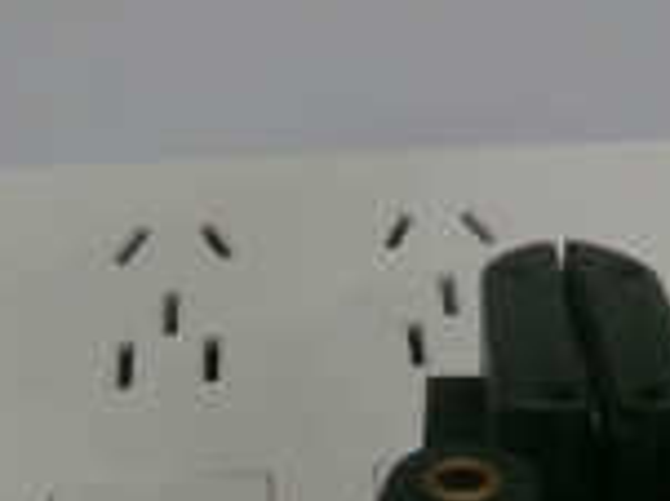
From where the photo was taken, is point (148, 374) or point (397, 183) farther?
point (397, 183)

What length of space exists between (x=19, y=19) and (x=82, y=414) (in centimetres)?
13.1

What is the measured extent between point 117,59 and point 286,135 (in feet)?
0.152

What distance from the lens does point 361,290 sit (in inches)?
6.20

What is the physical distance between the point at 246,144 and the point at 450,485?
15.0 cm

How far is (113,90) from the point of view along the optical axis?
0.226m

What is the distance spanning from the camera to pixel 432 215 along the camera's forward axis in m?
0.167

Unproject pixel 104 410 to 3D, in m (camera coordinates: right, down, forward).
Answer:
(-0.033, 0.023, 0.144)

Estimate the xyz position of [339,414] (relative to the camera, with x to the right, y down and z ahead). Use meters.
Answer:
(0.001, 0.024, 0.143)

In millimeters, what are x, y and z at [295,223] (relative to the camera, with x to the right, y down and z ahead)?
(-6, -4, 167)

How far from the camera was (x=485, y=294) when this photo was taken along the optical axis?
0.095 metres

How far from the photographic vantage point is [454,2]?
247 millimetres

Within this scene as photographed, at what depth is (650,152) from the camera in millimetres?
178

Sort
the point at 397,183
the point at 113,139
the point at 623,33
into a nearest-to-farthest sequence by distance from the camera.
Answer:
the point at 397,183 < the point at 113,139 < the point at 623,33

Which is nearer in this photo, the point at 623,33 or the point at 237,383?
the point at 237,383

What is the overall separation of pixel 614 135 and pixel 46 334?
0.131 metres

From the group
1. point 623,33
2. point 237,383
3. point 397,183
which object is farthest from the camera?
point 623,33

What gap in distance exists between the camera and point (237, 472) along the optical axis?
13.7cm

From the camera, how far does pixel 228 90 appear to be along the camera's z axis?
226 mm

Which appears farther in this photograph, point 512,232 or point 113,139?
point 113,139

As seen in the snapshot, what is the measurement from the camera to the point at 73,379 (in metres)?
0.148

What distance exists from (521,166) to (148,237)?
0.220ft

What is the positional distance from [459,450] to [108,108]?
16.6cm
